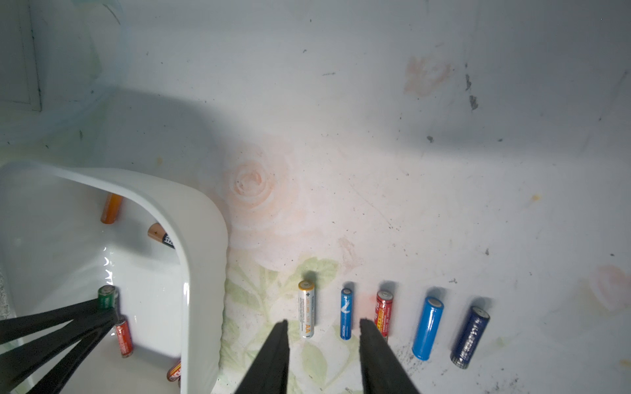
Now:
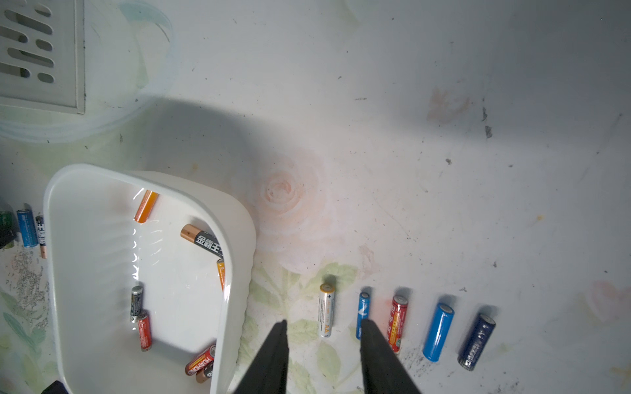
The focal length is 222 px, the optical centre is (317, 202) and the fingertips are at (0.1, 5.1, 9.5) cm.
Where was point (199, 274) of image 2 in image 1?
[172, 275]
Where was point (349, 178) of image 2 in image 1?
[322, 164]
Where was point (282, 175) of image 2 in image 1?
[251, 164]
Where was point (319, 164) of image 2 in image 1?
[289, 150]
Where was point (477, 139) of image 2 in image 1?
[461, 111]
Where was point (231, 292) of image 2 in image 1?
[191, 294]
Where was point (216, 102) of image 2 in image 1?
[175, 89]
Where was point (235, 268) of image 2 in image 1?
[196, 268]
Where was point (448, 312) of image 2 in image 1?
[437, 306]
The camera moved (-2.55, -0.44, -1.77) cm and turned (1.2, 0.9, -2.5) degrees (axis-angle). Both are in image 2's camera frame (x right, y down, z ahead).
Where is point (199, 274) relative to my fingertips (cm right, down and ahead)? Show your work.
Same point in image 1: (172, 275)
Lens distortion: small
Corrected for the turn = (172, 275) rotated by (-1.2, -0.9, 2.5) degrees = (163, 274)
Disparity in x = 163 − 199 = -36 px
Pixels from centre = 163 − 317 = -154 px
Depth = (focal length × move right − pixels from centre × move ahead) ÷ disparity = (222 × (-2.55) − (-154) × (-1.77)) ÷ (-36) = (-566.1 − 272.58) ÷ (-36) = -838.68 ÷ (-36) = 23.3 cm
Right of the camera ≈ -12.4 cm
Down from the camera ≈ 7.0 cm
From the fingertips = (right, down, depth) − fingertips = (-12.4, 7.0, 23.3) − (0.1, 5.1, 9.5) = (-12.5, 1.9, 13.8) cm
Would the fingertips close on that exact spot? no
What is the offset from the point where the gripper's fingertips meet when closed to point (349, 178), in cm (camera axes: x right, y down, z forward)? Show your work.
Same point in image 1: (322, 164)
Lens distortion: small
Corrected for the turn = (322, 164) rotated by (-1.2, -0.9, 2.5) degrees = (320, 169)
Disparity in x = 320 − 349 = -29 px
Pixels from centre = 320 − 317 = 3 px
Depth = (focal length × move right − pixels from centre × move ahead) ÷ disparity = (222 × (-2.55) − 3 × (-1.77)) ÷ (-29) = (-566.1 − (-5.31)) ÷ (-29) = -560.79 ÷ (-29) = 19.3 cm
Right of the camera = (x − centre x) × depth ÷ focal length = (349 − 317) × 19.3 ÷ 222 = 2.8 cm
Down from the camera = (y − centre y) × depth ÷ focal length = (178 − 202) × 19.3 ÷ 222 = -2.1 cm
From the fingertips = (right, down, depth) − fingertips = (2.8, -2.1, 19.3) − (0.1, 5.1, 9.5) = (2.7, -7.2, 9.8) cm
Would the fingertips close on that exact spot? no
